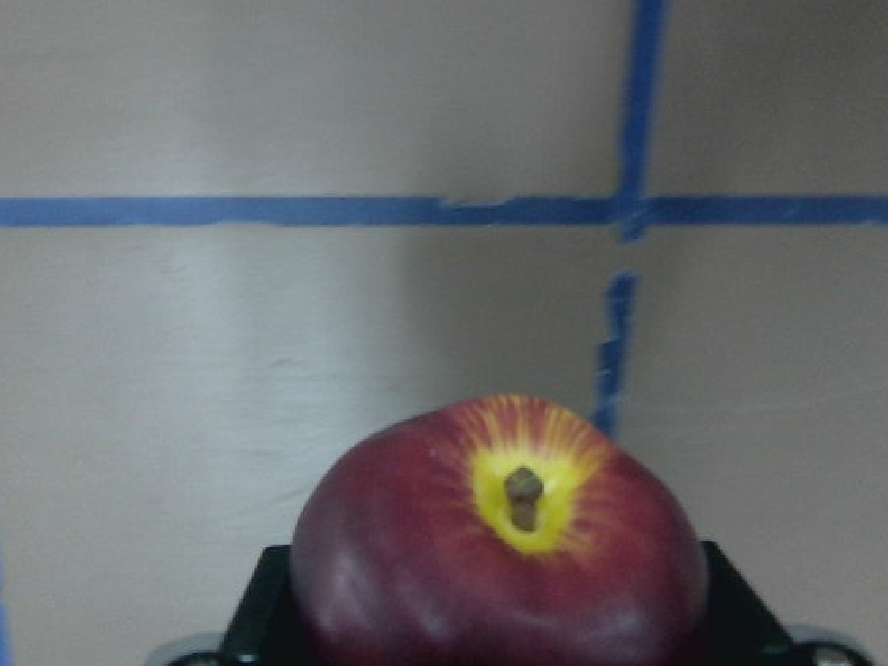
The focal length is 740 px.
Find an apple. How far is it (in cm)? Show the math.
Position in the image: (486, 541)
Edges: (294, 539), (696, 539)
Span in the image = 696 - 294 = 402 px
True span: about 7.7 cm
Depth = focal length * true span / span in the image = 740 * 7.7 / 402 = 14.2 cm
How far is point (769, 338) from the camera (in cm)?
26.7
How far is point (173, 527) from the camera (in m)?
0.293
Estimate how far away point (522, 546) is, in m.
0.131
